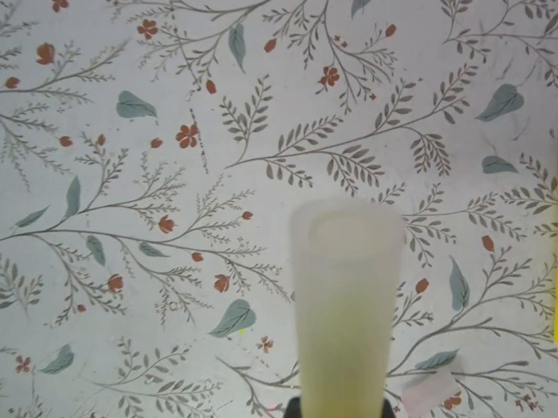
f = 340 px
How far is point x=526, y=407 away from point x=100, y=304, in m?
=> 0.295 m.
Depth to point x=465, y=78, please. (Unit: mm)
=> 213 mm.
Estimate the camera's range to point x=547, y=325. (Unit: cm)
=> 18.6 cm.
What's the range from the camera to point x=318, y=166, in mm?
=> 234 mm.
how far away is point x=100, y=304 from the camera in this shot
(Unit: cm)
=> 26.6 cm.
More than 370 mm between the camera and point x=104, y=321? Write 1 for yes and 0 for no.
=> 0
